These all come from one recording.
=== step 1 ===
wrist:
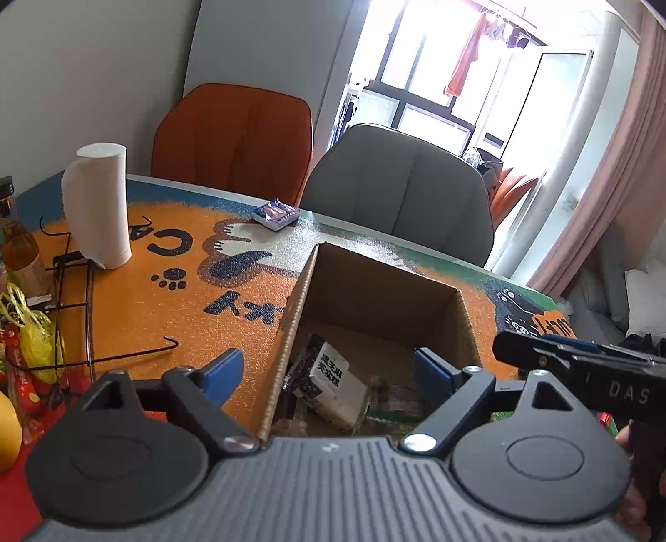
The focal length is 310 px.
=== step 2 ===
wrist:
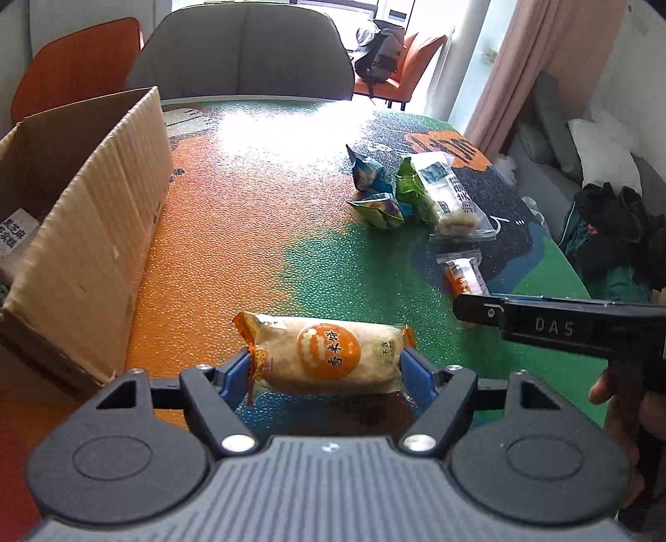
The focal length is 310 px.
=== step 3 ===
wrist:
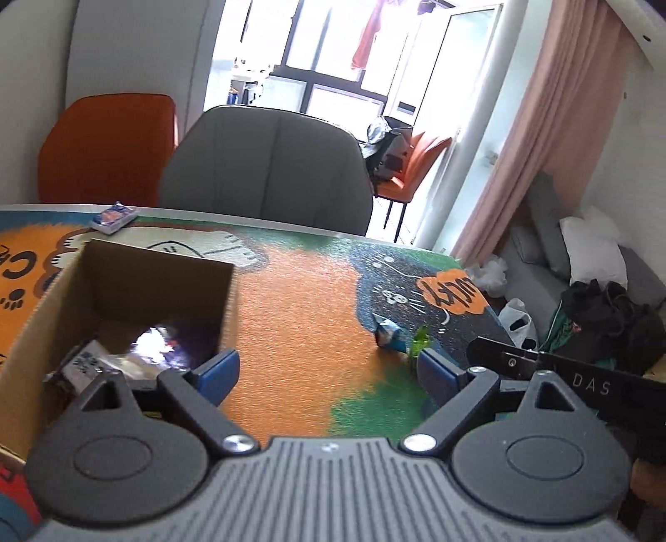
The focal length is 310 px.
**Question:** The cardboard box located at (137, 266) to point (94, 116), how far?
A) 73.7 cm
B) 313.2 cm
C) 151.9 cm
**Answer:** A) 73.7 cm

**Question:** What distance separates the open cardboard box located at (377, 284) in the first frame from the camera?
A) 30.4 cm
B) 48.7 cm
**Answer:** A) 30.4 cm

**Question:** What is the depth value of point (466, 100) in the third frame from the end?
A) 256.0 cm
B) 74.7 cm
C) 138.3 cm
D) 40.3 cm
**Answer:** A) 256.0 cm

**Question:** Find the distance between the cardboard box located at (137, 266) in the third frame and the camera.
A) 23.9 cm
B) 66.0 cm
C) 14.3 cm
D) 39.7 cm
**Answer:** A) 23.9 cm

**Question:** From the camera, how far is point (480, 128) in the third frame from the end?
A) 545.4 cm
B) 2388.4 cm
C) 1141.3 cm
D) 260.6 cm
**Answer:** D) 260.6 cm

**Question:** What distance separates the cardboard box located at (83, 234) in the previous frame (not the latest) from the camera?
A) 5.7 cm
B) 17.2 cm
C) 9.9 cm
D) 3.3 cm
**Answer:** C) 9.9 cm

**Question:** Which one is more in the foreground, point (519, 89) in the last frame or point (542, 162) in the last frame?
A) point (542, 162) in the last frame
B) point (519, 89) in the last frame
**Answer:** B) point (519, 89) in the last frame

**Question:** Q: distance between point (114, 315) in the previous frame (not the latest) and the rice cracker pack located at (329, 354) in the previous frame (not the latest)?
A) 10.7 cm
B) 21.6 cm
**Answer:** A) 10.7 cm

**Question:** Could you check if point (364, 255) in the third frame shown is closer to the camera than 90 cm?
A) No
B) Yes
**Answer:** B) Yes

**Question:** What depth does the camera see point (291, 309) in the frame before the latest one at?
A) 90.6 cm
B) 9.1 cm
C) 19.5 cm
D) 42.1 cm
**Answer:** C) 19.5 cm

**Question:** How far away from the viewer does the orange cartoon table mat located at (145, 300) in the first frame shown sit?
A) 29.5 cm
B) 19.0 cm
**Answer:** A) 29.5 cm

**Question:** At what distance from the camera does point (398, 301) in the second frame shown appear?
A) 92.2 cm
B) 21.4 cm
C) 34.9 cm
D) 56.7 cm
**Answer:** B) 21.4 cm

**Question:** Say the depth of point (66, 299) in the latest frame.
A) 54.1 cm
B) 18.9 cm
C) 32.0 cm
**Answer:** B) 18.9 cm

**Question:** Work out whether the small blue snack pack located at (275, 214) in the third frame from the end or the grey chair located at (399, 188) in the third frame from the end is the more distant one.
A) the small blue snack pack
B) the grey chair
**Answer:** B) the grey chair

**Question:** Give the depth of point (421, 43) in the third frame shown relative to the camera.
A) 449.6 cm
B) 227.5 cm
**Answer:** B) 227.5 cm

